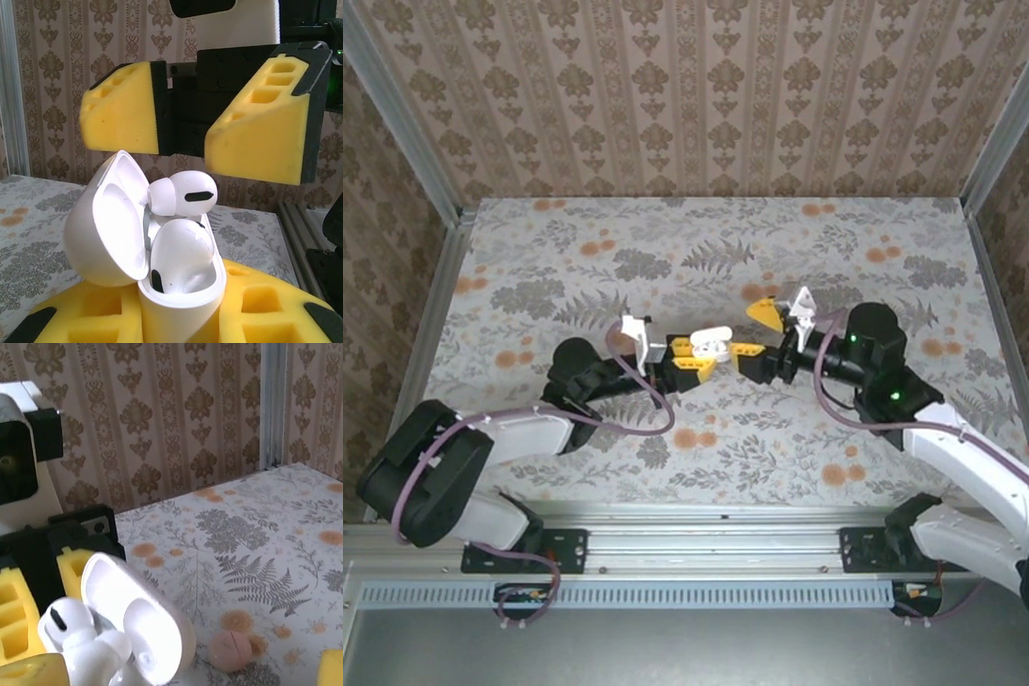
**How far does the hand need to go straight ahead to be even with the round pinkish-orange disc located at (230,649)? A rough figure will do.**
About 23 cm.

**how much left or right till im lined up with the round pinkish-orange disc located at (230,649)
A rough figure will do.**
Right by 5 cm.

